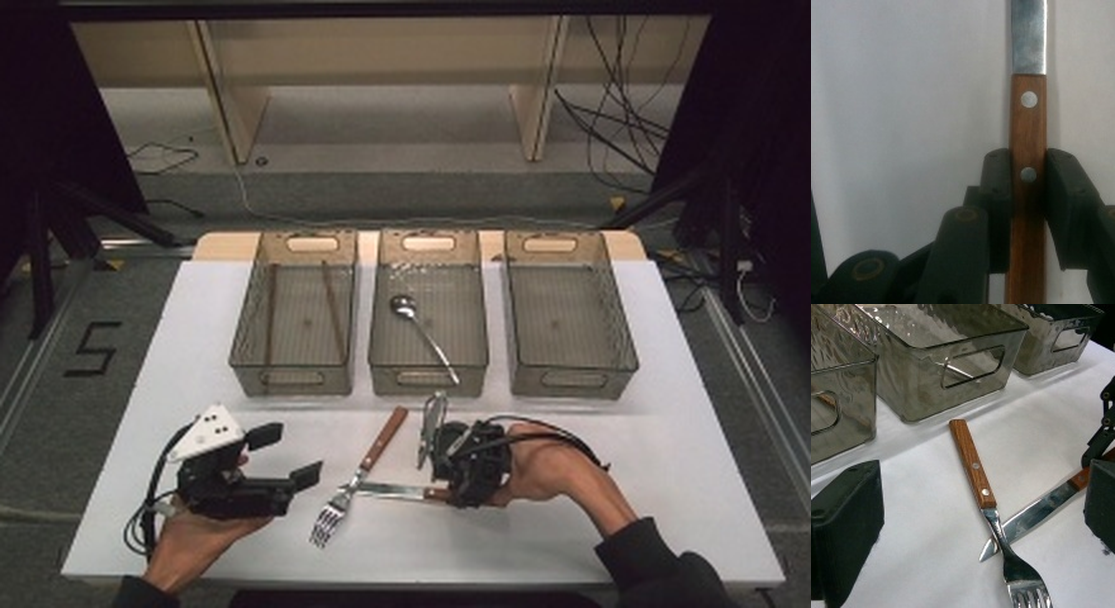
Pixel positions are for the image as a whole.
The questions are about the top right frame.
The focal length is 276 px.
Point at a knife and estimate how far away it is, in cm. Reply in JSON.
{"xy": [1026, 127], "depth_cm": 9.0}
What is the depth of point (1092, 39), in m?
0.11
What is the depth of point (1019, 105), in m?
0.09
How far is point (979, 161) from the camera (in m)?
0.12
